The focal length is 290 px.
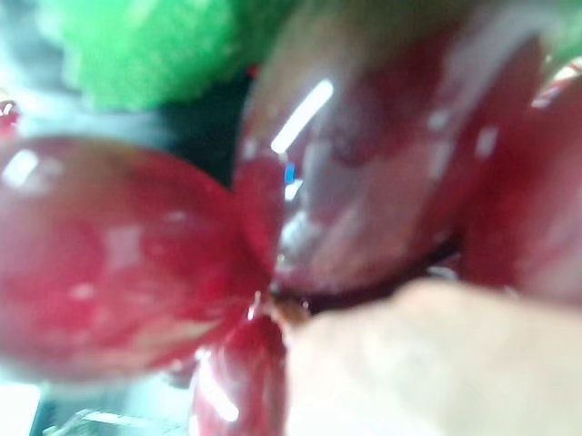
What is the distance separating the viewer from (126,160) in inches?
2.39

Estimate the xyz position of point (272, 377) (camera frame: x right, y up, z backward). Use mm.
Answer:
(-1, -40, -79)

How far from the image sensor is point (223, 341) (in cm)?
8.0

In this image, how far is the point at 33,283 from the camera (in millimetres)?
54

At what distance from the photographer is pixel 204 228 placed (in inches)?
2.53

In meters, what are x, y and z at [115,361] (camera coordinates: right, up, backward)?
(-0.036, -0.029, -0.064)

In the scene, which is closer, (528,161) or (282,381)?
(528,161)

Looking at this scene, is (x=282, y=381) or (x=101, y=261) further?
(x=282, y=381)

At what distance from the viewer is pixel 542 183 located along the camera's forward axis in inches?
2.06

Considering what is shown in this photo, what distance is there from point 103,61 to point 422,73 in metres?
0.07

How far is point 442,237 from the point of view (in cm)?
6.4

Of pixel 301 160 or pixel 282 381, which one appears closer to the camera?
pixel 301 160

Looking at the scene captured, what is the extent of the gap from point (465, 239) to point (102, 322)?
0.08 metres

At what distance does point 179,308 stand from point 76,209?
1.12 inches

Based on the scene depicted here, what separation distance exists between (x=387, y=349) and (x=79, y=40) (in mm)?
94

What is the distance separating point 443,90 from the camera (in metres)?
0.05

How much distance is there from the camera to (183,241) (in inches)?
2.44

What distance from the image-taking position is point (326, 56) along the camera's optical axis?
4.7 centimetres

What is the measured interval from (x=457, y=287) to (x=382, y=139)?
0.115ft

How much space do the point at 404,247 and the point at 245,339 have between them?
4.9cm

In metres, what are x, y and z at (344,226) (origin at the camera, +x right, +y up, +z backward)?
(0.014, 0.001, -0.061)
